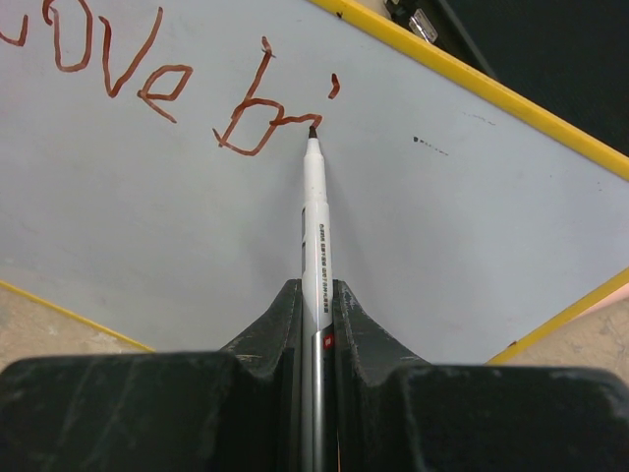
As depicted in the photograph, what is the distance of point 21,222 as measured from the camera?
23.2 centimetres

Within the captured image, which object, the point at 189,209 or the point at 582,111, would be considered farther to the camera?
the point at 582,111

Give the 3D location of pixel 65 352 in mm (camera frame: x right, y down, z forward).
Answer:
(-198, 85, 295)

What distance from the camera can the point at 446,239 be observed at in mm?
167

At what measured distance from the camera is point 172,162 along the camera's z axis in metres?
0.17

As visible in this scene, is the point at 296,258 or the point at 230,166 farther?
the point at 296,258

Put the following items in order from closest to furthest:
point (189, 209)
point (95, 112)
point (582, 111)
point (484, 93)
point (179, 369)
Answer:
point (179, 369) < point (484, 93) < point (95, 112) < point (189, 209) < point (582, 111)

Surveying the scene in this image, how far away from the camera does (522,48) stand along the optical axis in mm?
334

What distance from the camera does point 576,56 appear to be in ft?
1.12

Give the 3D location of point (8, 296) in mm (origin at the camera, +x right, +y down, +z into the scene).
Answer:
(-242, 42, 295)

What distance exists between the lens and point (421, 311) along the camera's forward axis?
0.658 ft

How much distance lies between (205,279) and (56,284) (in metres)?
0.13

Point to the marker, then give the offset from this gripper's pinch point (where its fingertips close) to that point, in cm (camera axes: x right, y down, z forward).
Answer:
(314,217), offset (-0.1, -2.6, -1.6)

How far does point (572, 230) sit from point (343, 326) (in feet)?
0.36

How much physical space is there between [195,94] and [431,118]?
0.296 feet

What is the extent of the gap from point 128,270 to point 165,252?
0.04 m

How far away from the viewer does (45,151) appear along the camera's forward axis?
189 millimetres

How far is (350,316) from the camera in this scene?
10.6 centimetres
